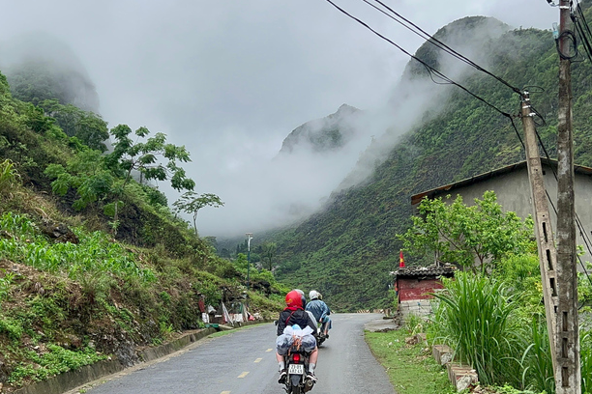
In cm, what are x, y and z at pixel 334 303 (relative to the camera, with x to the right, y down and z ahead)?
(454, 1276, 6854)

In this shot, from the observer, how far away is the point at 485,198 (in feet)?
70.5

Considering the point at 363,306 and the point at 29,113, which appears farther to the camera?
the point at 363,306

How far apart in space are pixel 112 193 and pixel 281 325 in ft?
79.8

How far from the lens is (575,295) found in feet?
20.9

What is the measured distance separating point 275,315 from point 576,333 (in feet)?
133

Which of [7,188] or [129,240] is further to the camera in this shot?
[129,240]

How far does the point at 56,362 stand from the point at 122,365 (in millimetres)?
3318

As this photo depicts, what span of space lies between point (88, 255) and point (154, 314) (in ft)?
10.5

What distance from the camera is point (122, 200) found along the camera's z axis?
34.8 m

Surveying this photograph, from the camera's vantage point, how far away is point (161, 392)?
9625mm

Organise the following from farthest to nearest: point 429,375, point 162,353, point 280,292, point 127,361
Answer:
point 280,292 → point 162,353 → point 127,361 → point 429,375

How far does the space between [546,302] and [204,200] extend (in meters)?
40.8

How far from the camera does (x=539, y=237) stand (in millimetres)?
7011

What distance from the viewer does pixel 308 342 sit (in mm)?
8666

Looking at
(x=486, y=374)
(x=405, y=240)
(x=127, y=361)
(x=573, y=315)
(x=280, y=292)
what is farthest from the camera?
(x=280, y=292)

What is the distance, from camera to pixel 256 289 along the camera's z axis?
55.3m

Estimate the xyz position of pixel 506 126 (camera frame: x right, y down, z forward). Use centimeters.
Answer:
(2595, -879, 7082)

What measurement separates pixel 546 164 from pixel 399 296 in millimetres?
9974

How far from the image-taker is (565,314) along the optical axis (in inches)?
251

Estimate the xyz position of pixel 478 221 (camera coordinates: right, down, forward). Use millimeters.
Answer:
(6445, 867, 20368)

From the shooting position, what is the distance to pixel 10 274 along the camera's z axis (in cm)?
1173

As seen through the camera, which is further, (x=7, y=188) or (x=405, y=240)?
(x=405, y=240)
